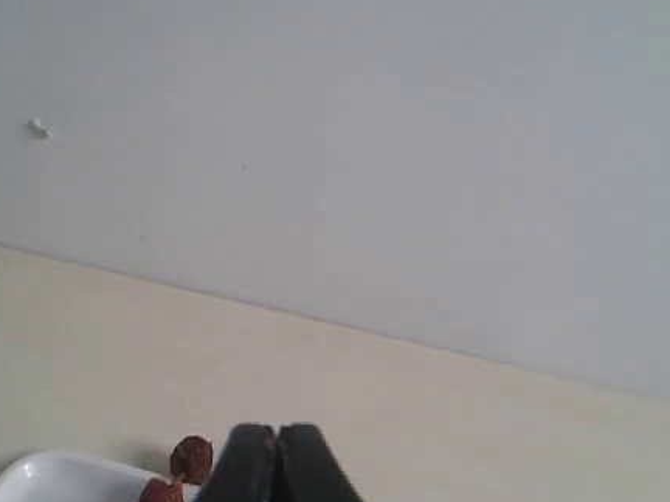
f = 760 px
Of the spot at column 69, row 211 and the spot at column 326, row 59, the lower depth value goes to the spot at column 326, row 59.
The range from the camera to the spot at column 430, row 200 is 56 cm.
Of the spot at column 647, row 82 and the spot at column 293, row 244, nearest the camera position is the spot at column 647, row 82.
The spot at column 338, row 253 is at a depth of 60 cm.
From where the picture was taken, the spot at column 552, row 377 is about 61 cm away.
